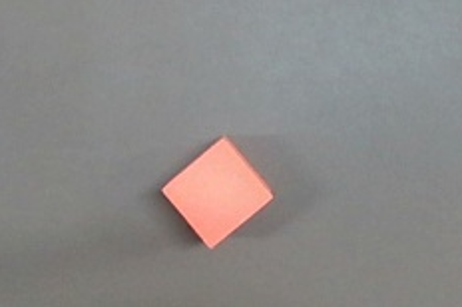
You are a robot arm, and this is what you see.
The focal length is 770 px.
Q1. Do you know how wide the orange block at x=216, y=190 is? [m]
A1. About 0.068 m across.

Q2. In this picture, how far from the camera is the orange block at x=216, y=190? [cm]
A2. Maybe 58.2 cm.

